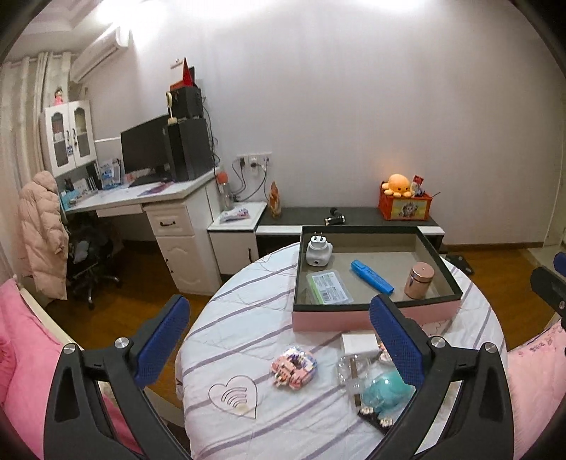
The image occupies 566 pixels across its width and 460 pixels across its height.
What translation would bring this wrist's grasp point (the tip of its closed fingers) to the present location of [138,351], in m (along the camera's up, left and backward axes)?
(-0.008, 0.050, 0.072)

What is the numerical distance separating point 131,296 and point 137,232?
2.805 feet

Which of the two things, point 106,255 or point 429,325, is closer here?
point 429,325

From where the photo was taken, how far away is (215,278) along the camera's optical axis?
138.2 centimetres

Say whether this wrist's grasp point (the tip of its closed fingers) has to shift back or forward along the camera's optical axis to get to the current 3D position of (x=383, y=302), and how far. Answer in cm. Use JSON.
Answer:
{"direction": "back", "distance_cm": 3.8}

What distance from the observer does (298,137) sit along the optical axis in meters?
1.30

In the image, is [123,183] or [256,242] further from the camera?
[123,183]

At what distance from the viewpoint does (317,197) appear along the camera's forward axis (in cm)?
146.9

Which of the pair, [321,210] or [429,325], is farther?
[321,210]

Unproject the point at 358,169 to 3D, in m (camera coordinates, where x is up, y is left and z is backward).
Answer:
(0.418, -0.536, -1.333)

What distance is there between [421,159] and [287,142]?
938 mm

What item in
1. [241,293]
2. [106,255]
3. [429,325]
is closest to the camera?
[429,325]

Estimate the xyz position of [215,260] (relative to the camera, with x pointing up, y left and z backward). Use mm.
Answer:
(-182, 405, -1382)

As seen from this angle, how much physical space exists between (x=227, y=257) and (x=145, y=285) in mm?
793

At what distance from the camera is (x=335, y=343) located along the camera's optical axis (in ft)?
0.91

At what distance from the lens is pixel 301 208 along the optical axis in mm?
1483

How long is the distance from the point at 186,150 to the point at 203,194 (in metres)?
0.29

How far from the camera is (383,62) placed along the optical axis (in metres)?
0.94

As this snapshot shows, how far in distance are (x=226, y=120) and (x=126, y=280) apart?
1.54 meters

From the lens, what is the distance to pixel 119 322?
1119 millimetres

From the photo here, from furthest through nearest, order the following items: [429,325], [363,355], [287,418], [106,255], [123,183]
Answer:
1. [123,183]
2. [106,255]
3. [429,325]
4. [363,355]
5. [287,418]

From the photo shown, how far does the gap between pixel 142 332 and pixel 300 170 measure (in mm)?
1421

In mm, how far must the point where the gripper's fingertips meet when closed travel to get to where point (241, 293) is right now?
277

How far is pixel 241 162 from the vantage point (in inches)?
55.96

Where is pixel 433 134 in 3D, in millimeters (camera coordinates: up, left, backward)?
(676, -1068, -1100)

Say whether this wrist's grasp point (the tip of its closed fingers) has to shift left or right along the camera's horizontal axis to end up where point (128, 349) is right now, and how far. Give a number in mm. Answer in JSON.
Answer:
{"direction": "left", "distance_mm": 55}

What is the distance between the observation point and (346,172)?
1355 mm
